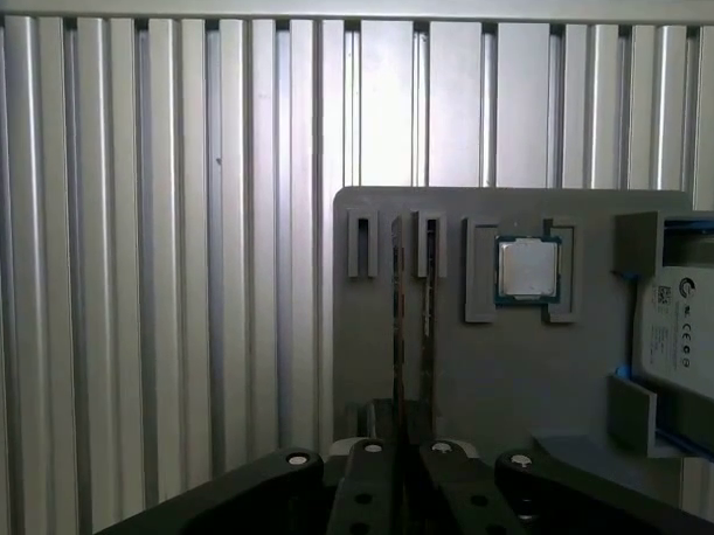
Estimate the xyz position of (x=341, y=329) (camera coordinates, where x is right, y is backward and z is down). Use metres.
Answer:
(-0.008, -0.262, 0.035)

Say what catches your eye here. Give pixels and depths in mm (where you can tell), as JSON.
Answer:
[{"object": "grey fixture plate", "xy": [505, 372], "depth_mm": 263}, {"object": "ram", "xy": [399, 320]}]

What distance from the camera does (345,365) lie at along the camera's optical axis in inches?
10.34

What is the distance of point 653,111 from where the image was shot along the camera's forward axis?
0.864ft

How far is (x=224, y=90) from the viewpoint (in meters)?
0.263

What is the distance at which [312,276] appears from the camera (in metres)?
0.267

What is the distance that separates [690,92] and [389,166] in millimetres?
181

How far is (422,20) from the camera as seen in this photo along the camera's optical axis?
26.2 centimetres

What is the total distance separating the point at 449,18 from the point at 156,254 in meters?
0.215

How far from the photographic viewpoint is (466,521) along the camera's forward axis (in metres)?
0.080

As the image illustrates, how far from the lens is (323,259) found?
26.6 centimetres

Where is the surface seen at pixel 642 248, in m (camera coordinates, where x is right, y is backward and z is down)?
(0.147, -0.234, -0.010)

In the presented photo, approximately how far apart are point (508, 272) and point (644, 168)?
0.106m

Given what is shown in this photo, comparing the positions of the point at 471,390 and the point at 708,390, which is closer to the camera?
the point at 708,390

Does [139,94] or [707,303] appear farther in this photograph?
[139,94]

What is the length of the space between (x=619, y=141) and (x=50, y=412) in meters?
0.369

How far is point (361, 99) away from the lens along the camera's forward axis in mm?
263
